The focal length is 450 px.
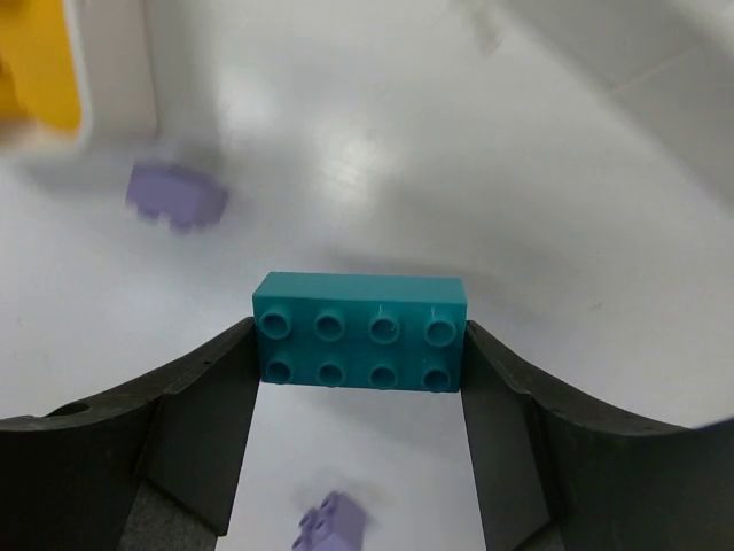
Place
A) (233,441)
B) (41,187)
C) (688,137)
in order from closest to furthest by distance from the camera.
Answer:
(233,441), (688,137), (41,187)

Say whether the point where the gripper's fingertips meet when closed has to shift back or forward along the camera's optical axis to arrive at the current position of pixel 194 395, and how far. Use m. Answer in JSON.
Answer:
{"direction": "back", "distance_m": 0.058}

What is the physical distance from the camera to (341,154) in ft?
0.71

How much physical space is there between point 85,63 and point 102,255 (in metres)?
0.10

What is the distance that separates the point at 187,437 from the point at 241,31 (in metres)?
0.19

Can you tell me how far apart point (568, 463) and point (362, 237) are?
170mm

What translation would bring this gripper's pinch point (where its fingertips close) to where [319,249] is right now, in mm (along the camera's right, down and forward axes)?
(-23, -30, 76)

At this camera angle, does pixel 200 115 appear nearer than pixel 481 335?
No

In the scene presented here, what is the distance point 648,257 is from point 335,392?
170 millimetres

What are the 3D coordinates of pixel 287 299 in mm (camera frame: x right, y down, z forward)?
(-26, 8, 132)

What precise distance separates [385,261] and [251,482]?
145 millimetres

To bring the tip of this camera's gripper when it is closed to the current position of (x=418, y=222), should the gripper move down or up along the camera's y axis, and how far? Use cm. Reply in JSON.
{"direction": "up", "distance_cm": 4.3}

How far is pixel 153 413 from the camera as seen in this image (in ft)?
0.25

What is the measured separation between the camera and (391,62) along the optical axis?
0.21 meters

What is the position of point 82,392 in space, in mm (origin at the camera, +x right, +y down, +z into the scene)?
(-163, 66, 245)

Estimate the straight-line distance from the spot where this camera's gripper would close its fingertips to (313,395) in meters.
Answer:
0.10

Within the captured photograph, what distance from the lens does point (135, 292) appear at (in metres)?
0.23

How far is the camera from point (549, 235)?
8.58 inches

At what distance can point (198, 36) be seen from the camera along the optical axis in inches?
8.27

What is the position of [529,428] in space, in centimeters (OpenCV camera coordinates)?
(2.6, 2.7, 7.7)

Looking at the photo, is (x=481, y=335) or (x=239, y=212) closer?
(x=481, y=335)

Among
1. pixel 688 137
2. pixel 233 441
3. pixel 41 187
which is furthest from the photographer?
pixel 41 187

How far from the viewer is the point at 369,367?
5.35 inches

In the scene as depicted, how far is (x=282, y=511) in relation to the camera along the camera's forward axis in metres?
0.25

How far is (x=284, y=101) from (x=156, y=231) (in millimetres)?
92

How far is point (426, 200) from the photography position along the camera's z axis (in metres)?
0.22

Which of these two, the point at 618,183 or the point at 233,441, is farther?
the point at 618,183
